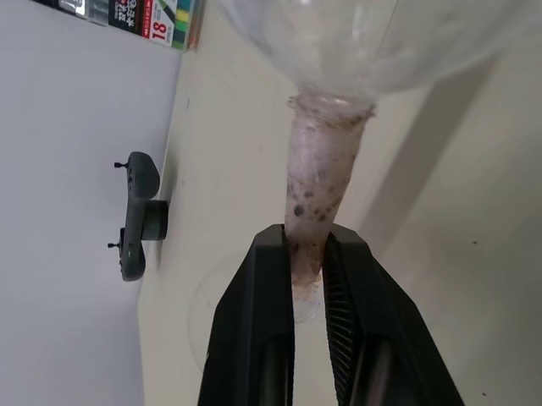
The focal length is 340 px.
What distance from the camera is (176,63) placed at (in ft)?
1.62

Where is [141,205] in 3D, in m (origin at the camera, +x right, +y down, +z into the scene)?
(-0.176, 0.004, 0.461)

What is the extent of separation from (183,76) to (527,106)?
0.46 m

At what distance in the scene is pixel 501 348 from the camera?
87mm

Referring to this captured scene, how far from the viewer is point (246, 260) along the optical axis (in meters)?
0.08

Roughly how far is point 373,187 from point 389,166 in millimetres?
11

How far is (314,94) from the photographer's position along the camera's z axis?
64 mm

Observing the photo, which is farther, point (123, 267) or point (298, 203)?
point (123, 267)

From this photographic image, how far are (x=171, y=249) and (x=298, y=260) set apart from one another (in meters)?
0.42

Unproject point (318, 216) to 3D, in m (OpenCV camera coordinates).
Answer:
(0.012, 0.003, 0.078)

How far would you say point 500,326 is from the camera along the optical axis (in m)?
0.09

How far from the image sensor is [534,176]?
0.08 meters

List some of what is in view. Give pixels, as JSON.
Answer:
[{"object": "wine glass", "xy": [356, 35]}]

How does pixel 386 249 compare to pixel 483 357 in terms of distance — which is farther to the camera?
pixel 386 249

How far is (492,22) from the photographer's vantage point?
88mm

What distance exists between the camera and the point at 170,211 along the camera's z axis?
1.620 feet

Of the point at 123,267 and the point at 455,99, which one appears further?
the point at 123,267

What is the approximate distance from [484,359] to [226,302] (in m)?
0.07
